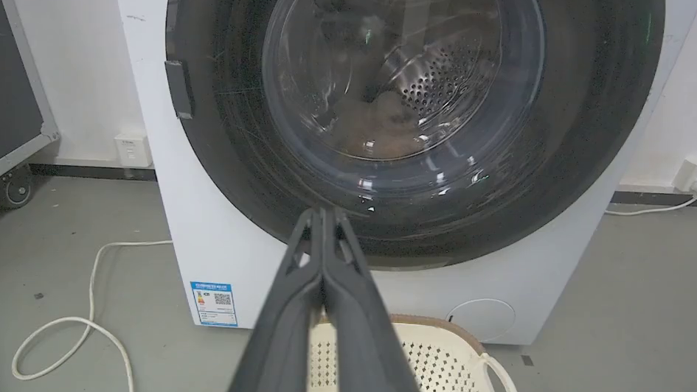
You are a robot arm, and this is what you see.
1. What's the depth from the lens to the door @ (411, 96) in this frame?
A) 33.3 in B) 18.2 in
B
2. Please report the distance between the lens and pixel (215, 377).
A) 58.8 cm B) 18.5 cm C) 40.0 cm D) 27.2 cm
A
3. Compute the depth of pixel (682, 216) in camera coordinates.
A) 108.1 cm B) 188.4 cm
A
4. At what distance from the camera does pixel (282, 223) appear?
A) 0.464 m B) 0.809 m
A
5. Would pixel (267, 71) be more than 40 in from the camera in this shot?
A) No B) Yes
A
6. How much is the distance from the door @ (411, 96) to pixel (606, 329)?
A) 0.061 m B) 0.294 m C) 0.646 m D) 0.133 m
C
